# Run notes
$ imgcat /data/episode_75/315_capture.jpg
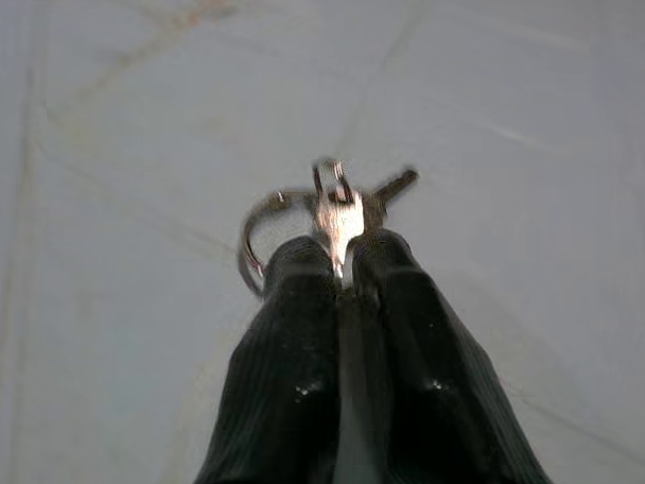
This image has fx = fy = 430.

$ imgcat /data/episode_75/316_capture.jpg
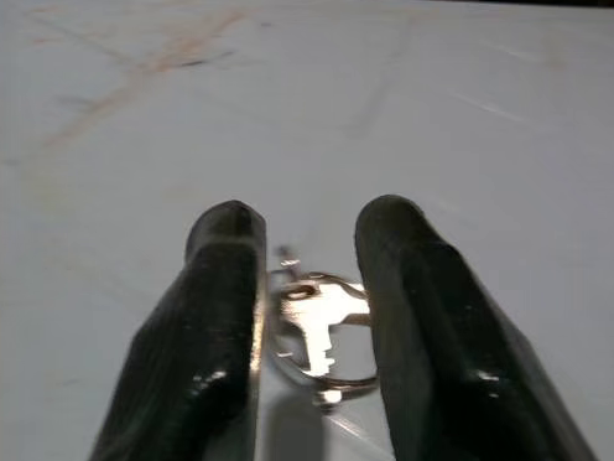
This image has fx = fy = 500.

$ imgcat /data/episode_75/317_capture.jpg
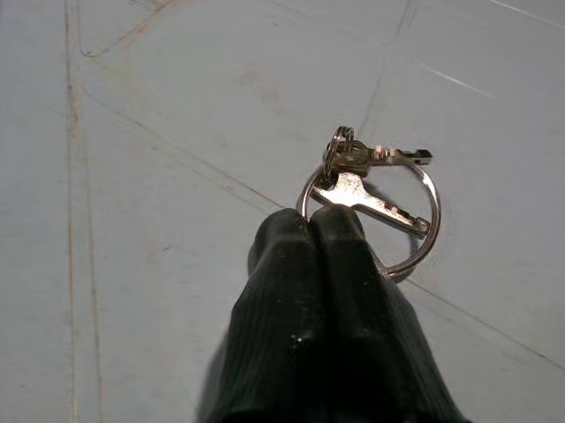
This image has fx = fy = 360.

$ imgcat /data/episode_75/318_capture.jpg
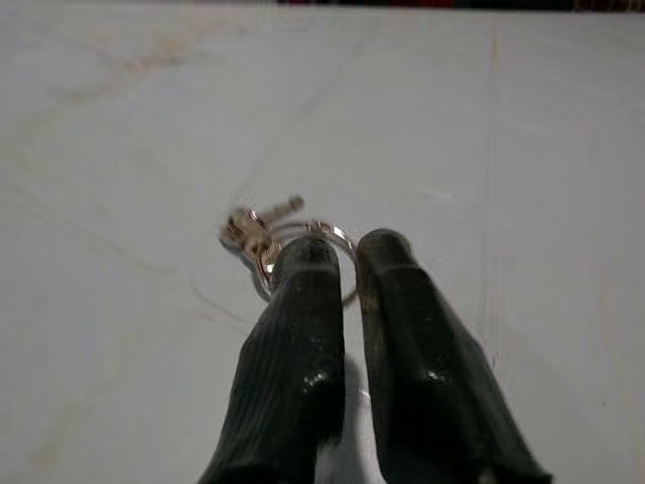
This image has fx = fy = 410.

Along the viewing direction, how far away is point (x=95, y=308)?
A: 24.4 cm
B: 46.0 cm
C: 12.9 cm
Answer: C
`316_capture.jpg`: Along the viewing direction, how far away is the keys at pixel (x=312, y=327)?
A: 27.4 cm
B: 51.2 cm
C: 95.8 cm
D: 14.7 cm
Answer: D
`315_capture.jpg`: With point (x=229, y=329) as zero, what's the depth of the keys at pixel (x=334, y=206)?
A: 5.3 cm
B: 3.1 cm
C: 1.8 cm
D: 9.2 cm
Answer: B
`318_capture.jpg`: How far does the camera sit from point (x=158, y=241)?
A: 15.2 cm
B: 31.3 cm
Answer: A
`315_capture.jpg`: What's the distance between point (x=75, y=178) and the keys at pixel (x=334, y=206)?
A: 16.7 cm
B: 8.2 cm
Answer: B
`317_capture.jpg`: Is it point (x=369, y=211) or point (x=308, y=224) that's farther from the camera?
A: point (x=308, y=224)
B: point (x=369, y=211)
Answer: B
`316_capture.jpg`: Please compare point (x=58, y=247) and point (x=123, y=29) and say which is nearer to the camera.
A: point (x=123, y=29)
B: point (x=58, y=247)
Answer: B
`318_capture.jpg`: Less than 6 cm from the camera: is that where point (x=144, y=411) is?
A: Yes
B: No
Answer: B
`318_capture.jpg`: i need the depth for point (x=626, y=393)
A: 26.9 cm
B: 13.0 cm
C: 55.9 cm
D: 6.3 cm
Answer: B
